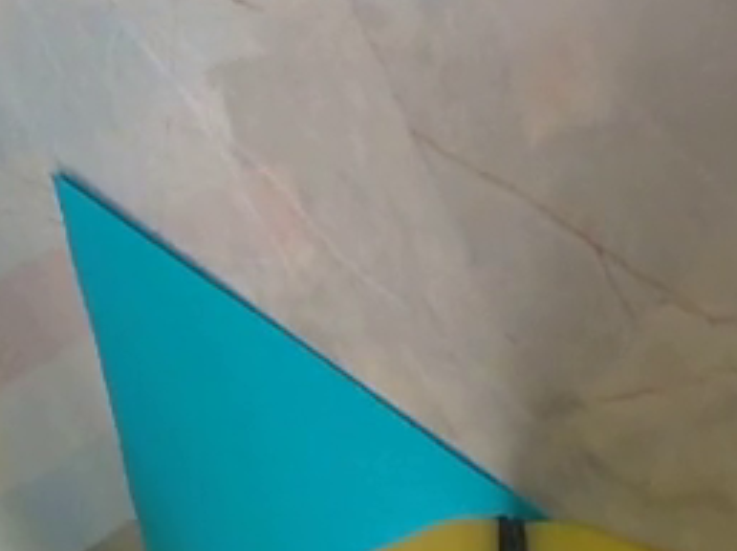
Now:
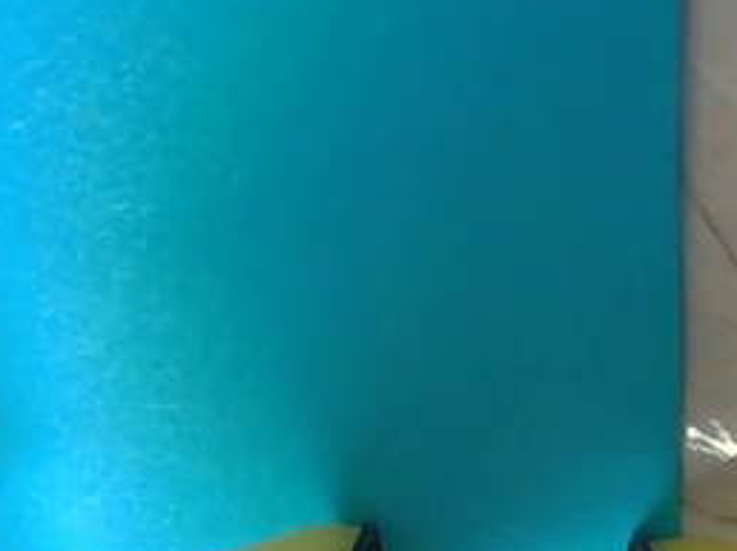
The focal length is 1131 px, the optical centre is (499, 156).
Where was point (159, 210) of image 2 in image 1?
out of view
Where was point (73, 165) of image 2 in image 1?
out of view
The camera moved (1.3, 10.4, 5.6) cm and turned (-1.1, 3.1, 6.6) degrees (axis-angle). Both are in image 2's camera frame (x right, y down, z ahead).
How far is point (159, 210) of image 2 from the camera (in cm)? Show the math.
Match in image 1: out of view, so can't triangulate
Depth ≈ 9.2 cm
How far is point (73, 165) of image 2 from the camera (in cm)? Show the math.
Match in image 1: out of view, so can't triangulate
Depth ≈ 9.4 cm
